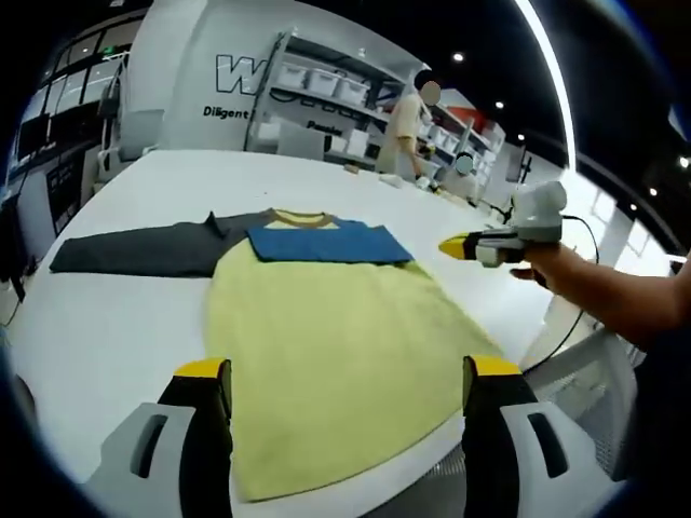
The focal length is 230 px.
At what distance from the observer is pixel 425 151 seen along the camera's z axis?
167.9 cm

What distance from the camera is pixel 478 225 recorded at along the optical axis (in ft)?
3.608

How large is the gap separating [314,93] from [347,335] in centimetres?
220.2

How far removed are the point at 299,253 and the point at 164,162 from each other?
0.691 metres

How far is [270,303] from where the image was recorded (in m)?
0.242

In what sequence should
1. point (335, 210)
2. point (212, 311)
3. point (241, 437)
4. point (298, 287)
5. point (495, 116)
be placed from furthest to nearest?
point (495, 116) > point (335, 210) > point (298, 287) > point (212, 311) > point (241, 437)

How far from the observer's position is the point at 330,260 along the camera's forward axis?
0.351 meters

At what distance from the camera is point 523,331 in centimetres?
34.5

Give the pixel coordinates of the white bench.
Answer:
(108,312)

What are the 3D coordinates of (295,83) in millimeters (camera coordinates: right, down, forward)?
(-508, -1605, 1606)

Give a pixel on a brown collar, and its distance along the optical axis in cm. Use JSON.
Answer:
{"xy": [305, 220], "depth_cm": 44.1}

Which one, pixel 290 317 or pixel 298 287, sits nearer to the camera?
pixel 290 317

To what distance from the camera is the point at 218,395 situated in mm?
70

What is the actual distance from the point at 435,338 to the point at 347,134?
2.586 m

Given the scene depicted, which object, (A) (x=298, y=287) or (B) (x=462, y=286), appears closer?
(A) (x=298, y=287)

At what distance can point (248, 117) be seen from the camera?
2.004 meters

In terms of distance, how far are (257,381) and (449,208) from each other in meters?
1.234

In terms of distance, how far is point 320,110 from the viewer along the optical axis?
7.799 ft

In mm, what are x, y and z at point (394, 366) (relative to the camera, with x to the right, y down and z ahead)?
(46, 113, 220)
